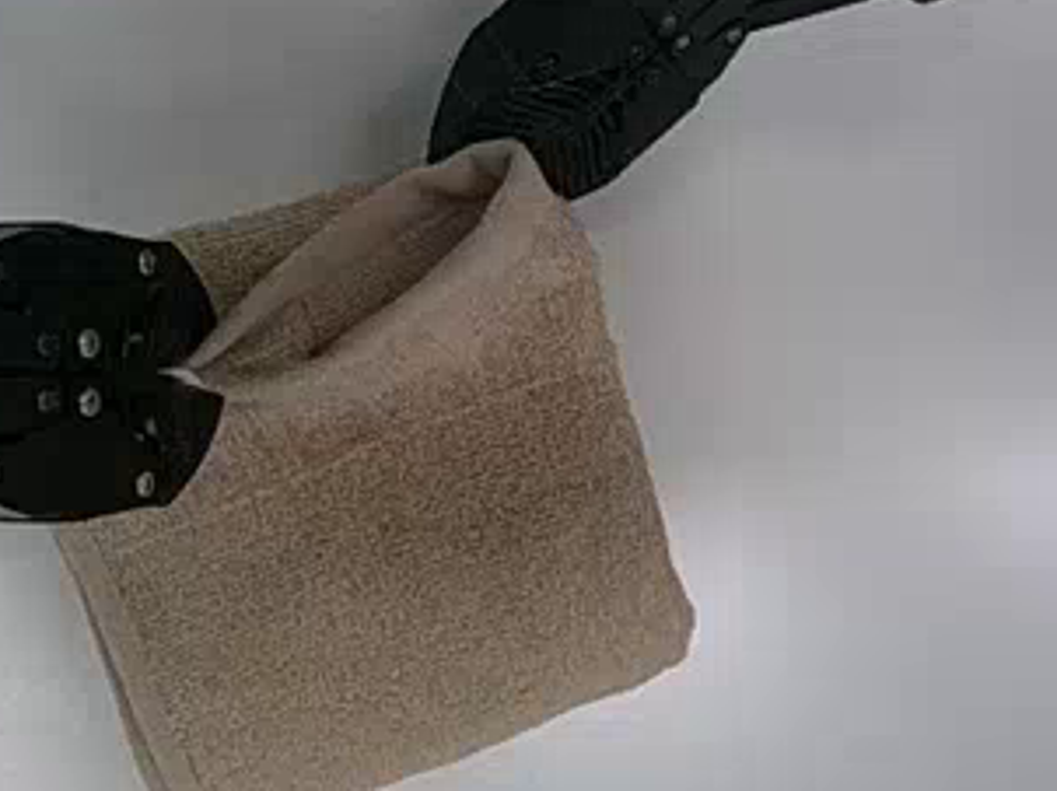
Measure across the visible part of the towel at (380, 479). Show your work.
Physical span ≈ 17.8 cm
Edges: (71, 567), (627, 410)
Apparent span = √((627 - 71)² + (567 - 410)²) = 578 px
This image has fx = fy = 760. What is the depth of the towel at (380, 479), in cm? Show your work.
Distance = focal length × physical span / apparent span = 760 × 17.8 / 578 = 23.4 cm
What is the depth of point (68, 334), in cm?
13.8
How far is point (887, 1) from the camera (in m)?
0.29
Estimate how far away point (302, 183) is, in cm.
23.4
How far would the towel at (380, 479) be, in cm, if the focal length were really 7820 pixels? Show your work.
Distance = focal length × physical span / apparent span = 7820 × 17.8 / 578 = 240.8 cm
